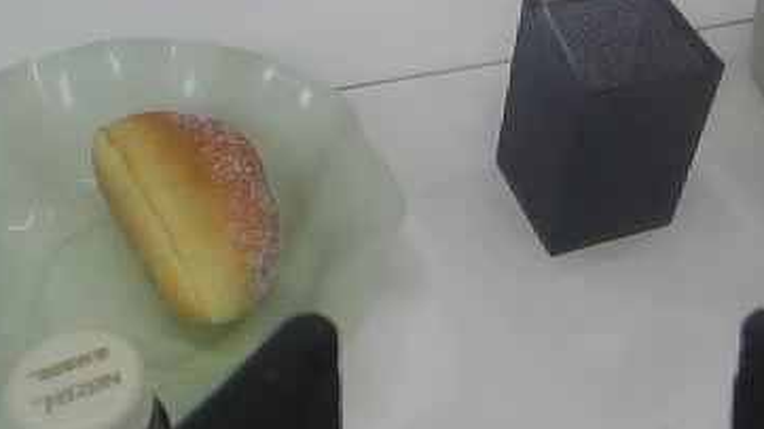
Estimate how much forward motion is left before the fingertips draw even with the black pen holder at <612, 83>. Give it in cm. Looks like 31.8 cm.
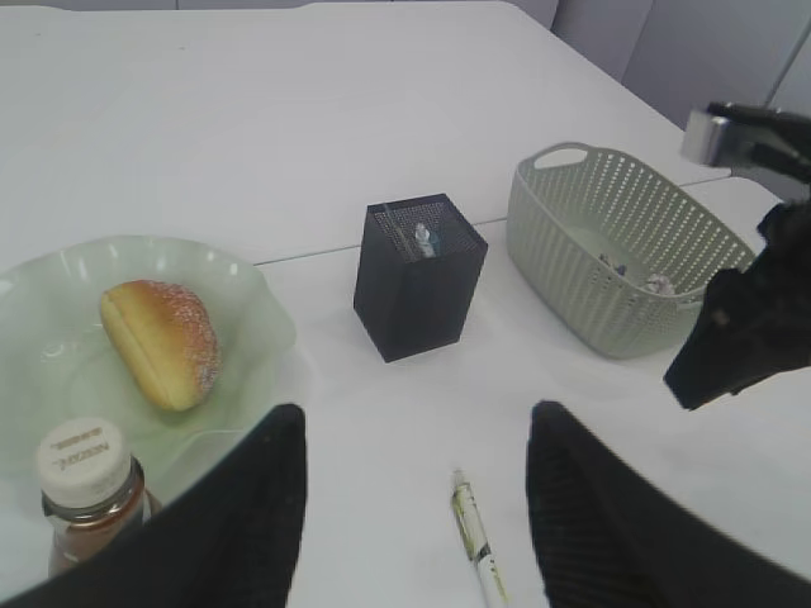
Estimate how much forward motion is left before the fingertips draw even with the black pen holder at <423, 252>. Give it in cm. Looks like 32.2 cm.
